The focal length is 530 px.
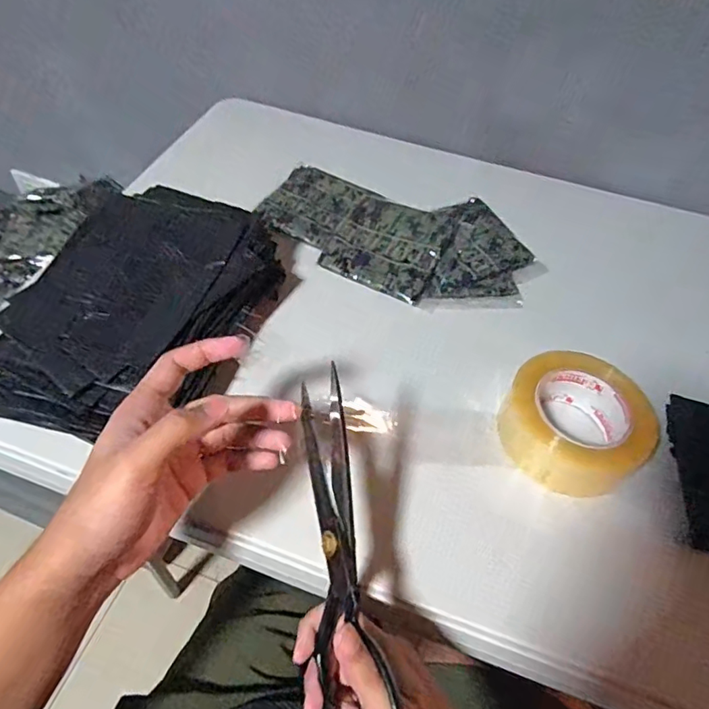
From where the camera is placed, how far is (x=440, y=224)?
0.613 m

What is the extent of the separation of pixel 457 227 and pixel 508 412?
0.799 feet

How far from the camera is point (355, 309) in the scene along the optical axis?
0.560 m

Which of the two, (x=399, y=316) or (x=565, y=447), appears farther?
(x=399, y=316)

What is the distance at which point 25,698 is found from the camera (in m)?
0.301

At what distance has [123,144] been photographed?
1.107m

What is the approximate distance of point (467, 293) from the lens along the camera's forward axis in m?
0.586

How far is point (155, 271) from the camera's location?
492 millimetres

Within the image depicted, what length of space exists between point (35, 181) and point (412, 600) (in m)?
1.138

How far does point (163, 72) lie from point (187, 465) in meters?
0.946

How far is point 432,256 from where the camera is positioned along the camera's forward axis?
0.595 meters

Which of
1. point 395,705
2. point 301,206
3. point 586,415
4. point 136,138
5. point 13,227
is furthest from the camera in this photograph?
point 136,138

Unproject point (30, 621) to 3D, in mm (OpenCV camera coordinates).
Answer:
(-173, 143, 285)

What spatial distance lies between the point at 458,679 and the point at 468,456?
0.834 ft

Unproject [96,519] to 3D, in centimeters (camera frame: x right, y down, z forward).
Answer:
(-13.6, 8.7, 28.1)

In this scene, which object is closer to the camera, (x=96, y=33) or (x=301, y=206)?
(x=301, y=206)

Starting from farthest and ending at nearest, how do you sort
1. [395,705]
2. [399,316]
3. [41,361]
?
[399,316], [41,361], [395,705]

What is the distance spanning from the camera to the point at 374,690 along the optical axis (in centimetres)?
29.1

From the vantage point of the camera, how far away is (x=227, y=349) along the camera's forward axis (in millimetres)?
360

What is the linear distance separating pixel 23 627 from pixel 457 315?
17.73 inches

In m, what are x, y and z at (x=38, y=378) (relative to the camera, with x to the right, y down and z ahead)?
(-0.248, 0.018, 0.419)

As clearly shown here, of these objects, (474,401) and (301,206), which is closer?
(474,401)

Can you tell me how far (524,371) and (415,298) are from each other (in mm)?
153
